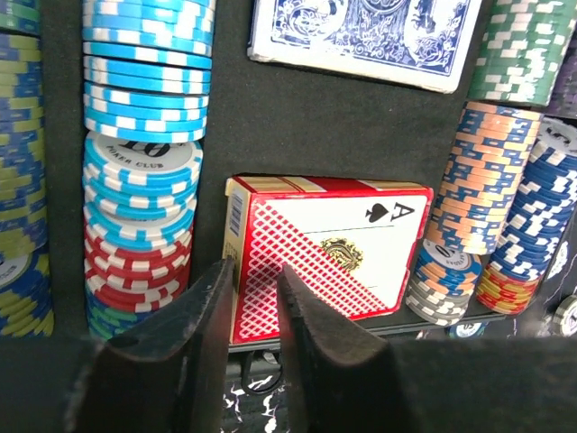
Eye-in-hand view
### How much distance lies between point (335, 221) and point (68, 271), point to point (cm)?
I get 10.3 centimetres.

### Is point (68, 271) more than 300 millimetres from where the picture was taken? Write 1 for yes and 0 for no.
0

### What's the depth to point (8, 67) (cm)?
Maybe 9.9 centimetres.

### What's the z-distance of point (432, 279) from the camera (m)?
About 0.200 metres.

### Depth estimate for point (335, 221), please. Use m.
Close to 0.157 metres.

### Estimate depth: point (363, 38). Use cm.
Maybe 14.2 centimetres.

